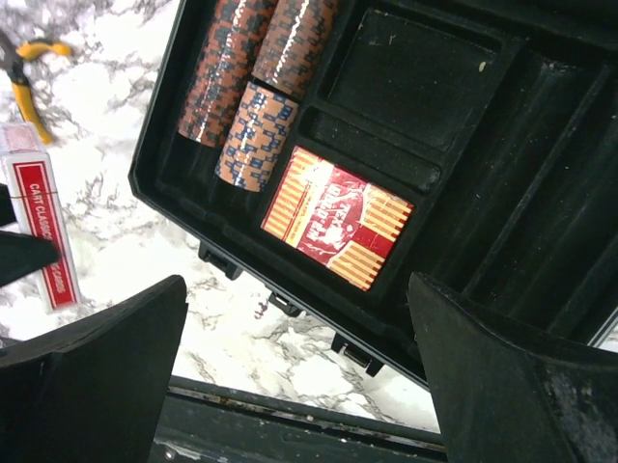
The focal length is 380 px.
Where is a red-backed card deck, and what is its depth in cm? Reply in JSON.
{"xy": [340, 219], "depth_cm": 25.3}
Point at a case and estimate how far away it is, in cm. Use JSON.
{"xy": [473, 108], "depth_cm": 21.6}
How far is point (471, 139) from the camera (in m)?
0.220
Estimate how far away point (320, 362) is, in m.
0.332
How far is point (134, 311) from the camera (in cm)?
10.5
